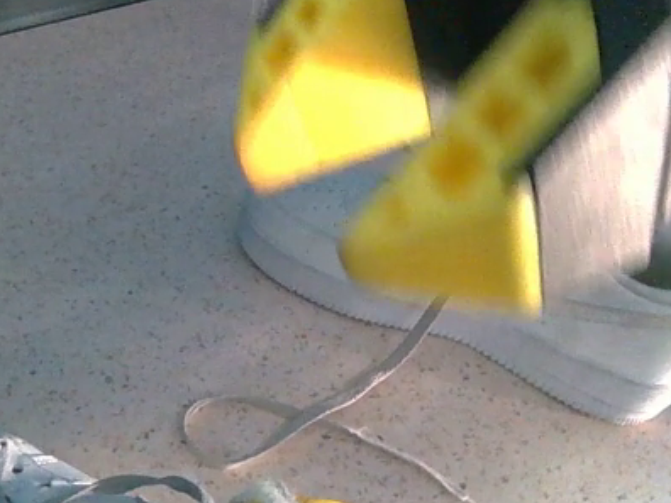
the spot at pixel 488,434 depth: 36.3 centimeters.
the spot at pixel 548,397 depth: 39.0 centimeters.
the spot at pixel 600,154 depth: 11.6 centimeters.
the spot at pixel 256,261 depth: 41.3 centimeters.
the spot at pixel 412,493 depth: 32.7 centimeters.
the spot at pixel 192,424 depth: 33.0 centimeters.
